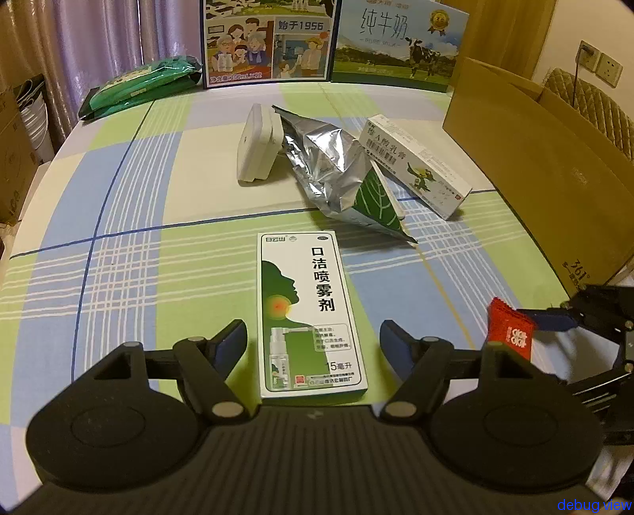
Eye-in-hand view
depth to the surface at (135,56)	89.0 cm
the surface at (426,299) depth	21.5 cm
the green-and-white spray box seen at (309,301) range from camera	17.0 cm
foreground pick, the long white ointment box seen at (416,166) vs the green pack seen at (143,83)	The long white ointment box
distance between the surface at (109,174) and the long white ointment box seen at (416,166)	33.2 cm
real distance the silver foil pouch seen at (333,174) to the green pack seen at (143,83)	37.5 cm
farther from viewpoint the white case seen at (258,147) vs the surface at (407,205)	The surface at (407,205)
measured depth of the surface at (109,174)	26.9 cm
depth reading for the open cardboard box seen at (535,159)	24.7 cm
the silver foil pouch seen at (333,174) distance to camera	23.8 cm
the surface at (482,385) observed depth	6.4 cm
